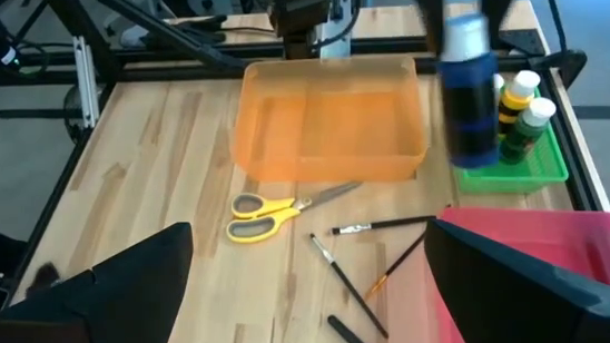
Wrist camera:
Operator: Could a parallel gripper set to 7 cm close around the blue paint bottle? (Y/N)
Robot: Y
Operator: Do you think the green basket or the blue paint bottle is closer to the camera?
Robot: the blue paint bottle
Operator: distance the green basket at (541, 170) and the orange bin at (331, 124)
Give it in centimeters.
Robot: 28.6 cm
